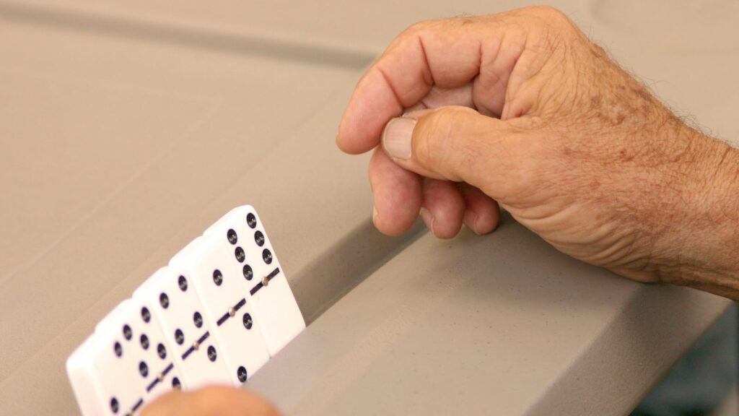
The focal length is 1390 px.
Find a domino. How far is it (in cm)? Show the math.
Pixel: (259, 274)
Edges: (232, 211), (289, 341)
Span in pixels = √((289 - 232)² + (341 - 211)²) = 142 px
Actual span ≈ 4.4 cm
Depth = focal length × actual span / span in pixels = 1390 × 4.4 / 142 = 43.1 cm
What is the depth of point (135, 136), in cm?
53.0
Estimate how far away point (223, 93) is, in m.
0.547
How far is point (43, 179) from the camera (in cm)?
51.6
